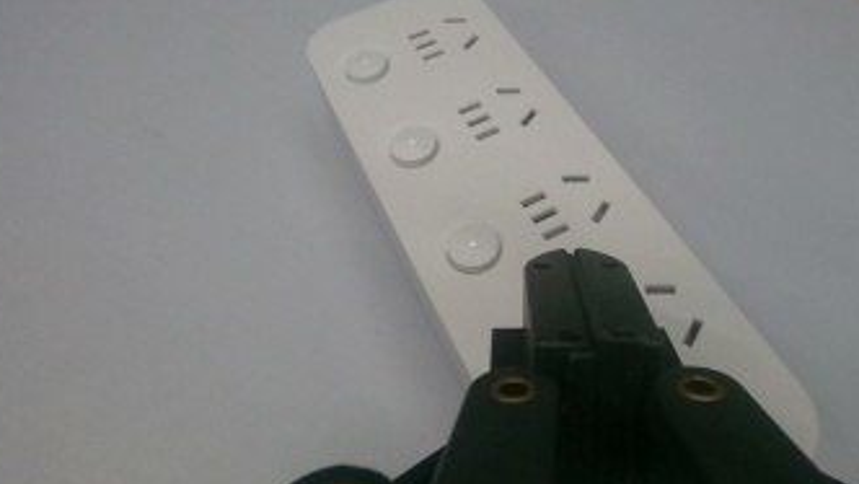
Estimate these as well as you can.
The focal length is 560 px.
The breadth of the round button located at <474, 242> is about 14 millimeters.
The depth of the round button located at <474, 242> is 156 millimeters.
In the real scene, the power strip located at <500, 185> and the round button located at <474, 242> are separated by 22 millimeters, point to point.
